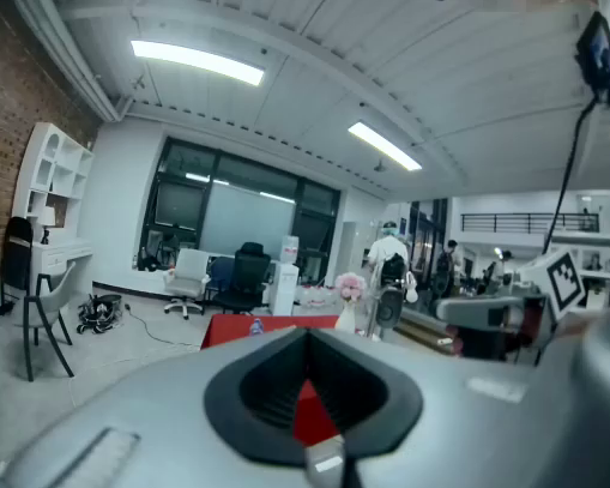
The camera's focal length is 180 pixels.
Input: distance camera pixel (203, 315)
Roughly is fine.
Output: About 223 cm.
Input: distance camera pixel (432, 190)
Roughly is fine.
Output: About 315 cm.
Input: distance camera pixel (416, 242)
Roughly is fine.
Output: About 533 cm.
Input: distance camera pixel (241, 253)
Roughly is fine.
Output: About 243 cm.
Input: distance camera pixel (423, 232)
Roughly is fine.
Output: About 552 cm.
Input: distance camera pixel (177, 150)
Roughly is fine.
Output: About 252 cm.
